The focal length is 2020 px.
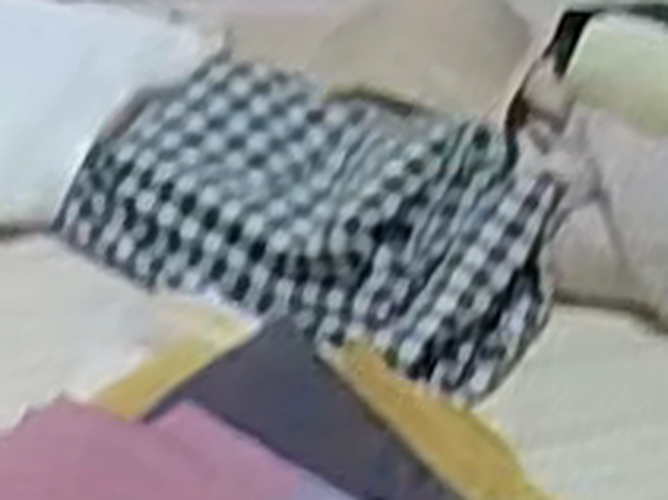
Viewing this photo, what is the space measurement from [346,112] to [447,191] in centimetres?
8.0

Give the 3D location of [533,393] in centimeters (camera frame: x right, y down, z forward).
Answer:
(8.9, 6.4, 90.7)

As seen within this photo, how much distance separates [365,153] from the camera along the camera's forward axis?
0.946m

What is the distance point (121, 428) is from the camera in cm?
75.9

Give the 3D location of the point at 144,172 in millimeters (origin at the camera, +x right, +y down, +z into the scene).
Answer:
(-93, -38, 988)

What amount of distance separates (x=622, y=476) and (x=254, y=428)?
19.8cm

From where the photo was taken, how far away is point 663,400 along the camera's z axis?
2.970 ft

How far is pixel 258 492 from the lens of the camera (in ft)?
2.396

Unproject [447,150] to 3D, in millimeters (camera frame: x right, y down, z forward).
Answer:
(52, -46, 938)

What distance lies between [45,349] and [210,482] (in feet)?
0.739

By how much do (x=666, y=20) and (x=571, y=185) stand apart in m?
0.120

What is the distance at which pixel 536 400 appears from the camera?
2.966ft

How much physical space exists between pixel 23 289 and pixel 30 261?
0.067ft

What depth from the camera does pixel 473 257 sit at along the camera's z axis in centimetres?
91.9

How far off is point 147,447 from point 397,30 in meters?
0.436

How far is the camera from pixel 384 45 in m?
1.136

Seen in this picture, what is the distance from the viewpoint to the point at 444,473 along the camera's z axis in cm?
75.6

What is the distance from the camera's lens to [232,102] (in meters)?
0.985
